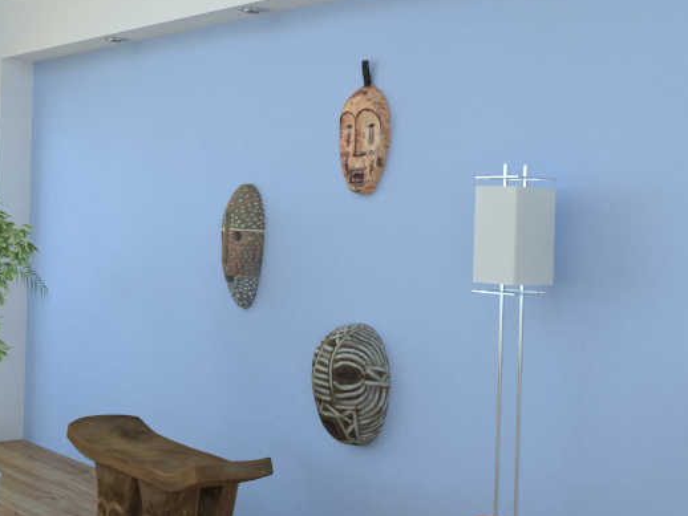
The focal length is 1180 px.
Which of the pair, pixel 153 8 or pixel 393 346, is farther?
pixel 153 8

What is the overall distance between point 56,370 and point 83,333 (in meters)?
0.39

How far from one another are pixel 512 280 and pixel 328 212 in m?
1.26

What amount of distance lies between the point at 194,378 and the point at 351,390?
131 cm

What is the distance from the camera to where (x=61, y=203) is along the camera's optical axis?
651 cm

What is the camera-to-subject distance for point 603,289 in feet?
11.8

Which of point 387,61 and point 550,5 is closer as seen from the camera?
point 550,5

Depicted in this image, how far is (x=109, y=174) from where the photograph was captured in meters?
6.08

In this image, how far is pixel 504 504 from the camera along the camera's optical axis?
3921 mm

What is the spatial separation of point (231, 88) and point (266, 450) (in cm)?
159

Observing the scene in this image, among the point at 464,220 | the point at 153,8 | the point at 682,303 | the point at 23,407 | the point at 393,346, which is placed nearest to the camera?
the point at 682,303

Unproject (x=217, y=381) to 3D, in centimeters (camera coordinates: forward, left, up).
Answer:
(527, 57, -55)

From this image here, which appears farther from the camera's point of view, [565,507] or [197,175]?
[197,175]

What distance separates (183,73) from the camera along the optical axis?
551cm

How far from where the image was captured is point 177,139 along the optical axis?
555 centimetres

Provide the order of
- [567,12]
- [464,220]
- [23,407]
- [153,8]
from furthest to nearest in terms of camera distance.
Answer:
1. [23,407]
2. [153,8]
3. [464,220]
4. [567,12]

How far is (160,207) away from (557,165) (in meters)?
2.49

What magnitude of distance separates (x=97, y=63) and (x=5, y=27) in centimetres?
81

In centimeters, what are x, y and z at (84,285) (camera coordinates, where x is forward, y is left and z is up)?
(629, 139, -15)

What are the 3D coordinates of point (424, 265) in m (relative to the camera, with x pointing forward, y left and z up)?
(4.22, -0.29, -0.03)

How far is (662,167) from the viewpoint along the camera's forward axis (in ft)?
11.3

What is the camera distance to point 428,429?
166 inches

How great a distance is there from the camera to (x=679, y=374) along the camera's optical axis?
3.39 m
